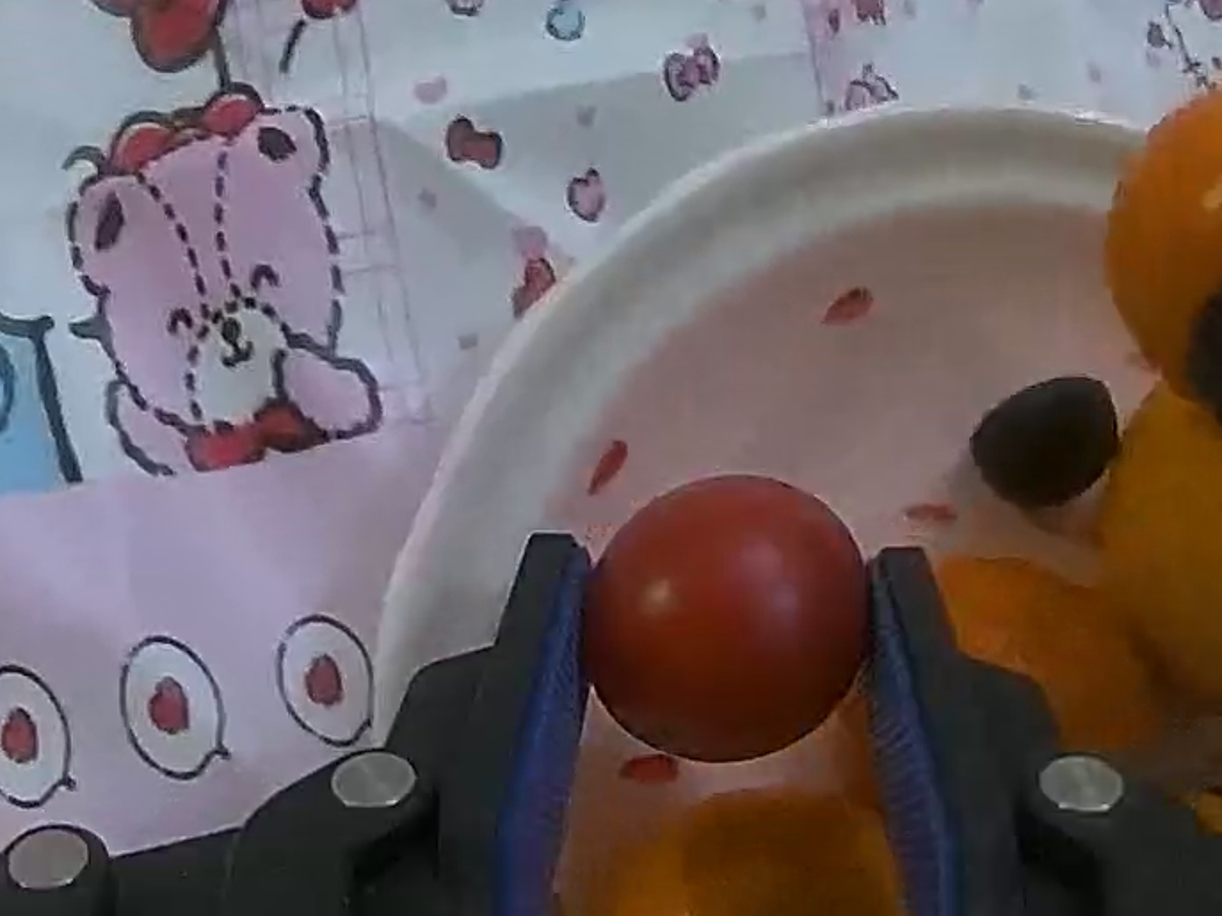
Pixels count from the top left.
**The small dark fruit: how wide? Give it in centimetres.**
around 2.4 cm

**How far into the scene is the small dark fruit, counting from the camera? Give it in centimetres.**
around 16.3 cm

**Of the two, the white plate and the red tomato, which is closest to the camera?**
the red tomato

